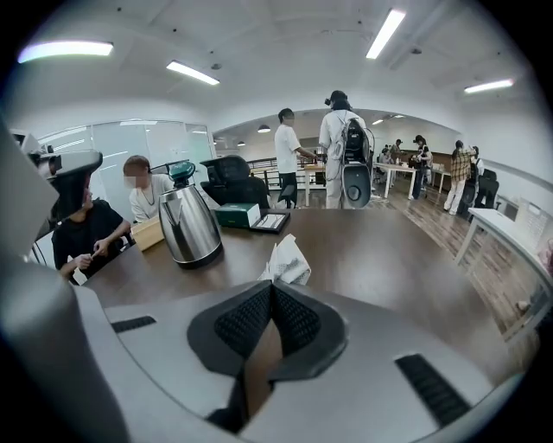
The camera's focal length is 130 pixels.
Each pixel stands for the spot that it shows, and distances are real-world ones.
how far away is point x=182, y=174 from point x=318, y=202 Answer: around 277.1cm
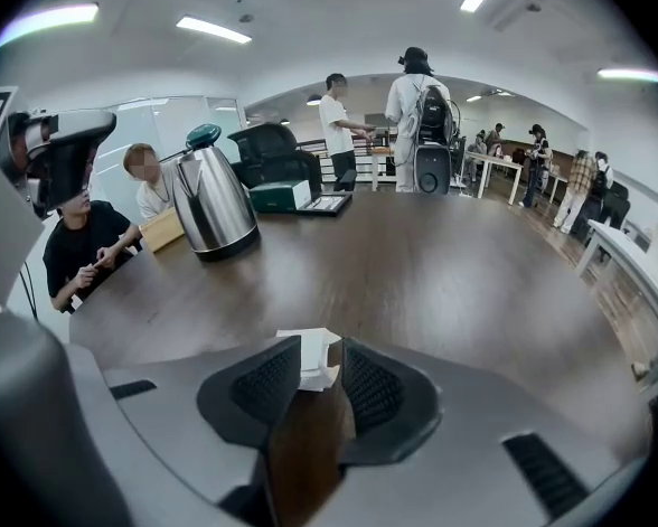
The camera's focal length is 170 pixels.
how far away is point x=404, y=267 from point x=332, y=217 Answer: around 22.9cm
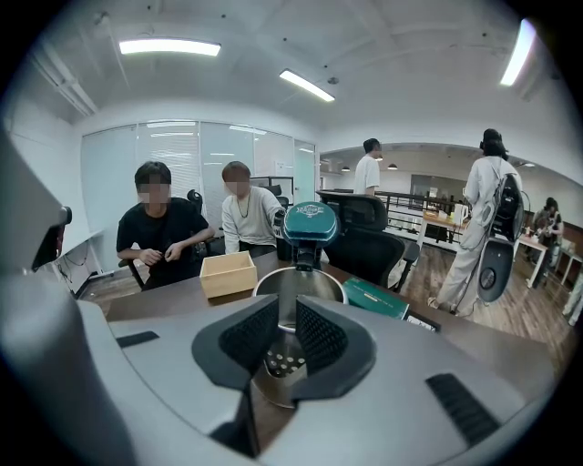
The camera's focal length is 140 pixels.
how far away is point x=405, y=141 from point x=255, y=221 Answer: around 357.5cm
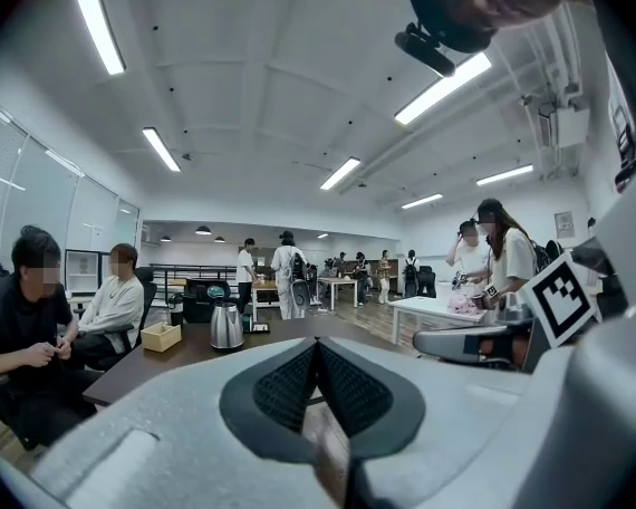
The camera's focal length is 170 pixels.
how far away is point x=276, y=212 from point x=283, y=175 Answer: around 111.0cm
